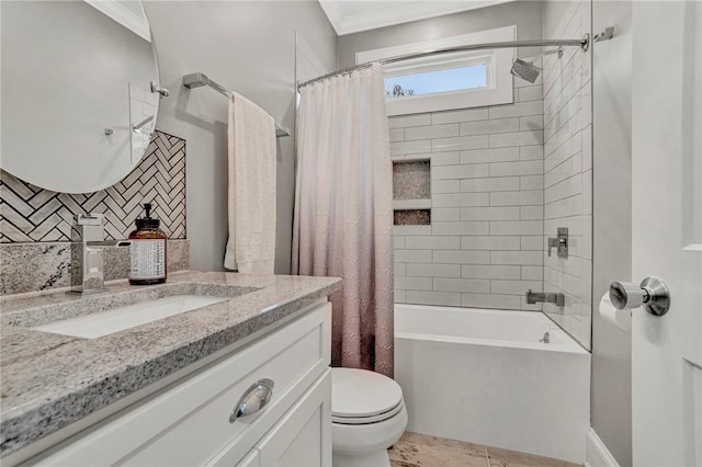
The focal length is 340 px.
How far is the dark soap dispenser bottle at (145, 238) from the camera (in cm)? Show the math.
Edge pixels: (147, 202), (148, 284)
True size: about 22.2 cm
Size in pixels = sqrt((148 - 147)^2 + (284 - 202)^2) = 82 px
Distance from the camera = focal length * true size / size in pixels = 340 * 22.2 / 82 = 92.0 cm
